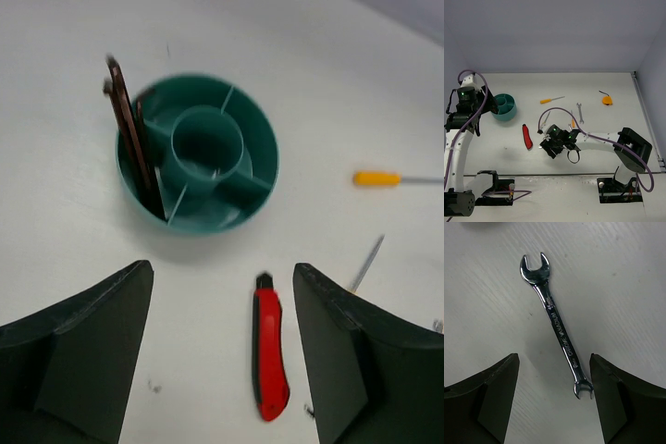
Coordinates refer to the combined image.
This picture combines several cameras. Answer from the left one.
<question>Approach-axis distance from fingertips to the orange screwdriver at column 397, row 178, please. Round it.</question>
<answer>Looking down the gripper's axis, the fingertips are behind the orange screwdriver at column 397, row 178 by 27 centimeters.</answer>
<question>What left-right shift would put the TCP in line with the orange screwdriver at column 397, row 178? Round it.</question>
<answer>The left/right gap between the gripper fingers and the orange screwdriver at column 397, row 178 measures 22 centimeters to the right.</answer>
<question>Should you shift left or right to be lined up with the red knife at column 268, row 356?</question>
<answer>With respect to the fingers, the red knife at column 268, row 356 is located on the right.</answer>
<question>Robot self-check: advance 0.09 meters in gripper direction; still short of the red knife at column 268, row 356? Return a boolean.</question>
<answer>False</answer>
